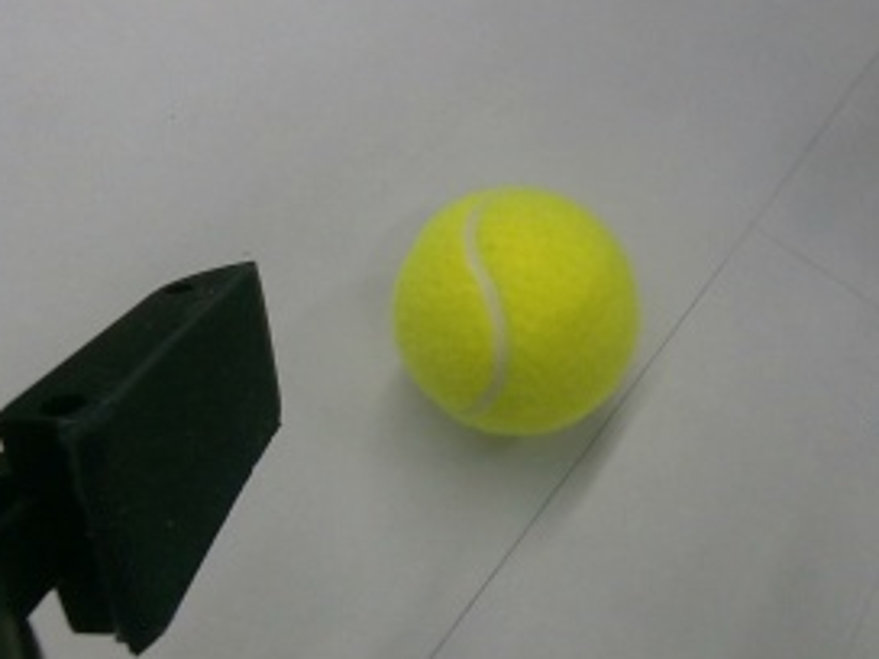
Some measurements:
true width of the yellow-green tennis ball (m): 0.061
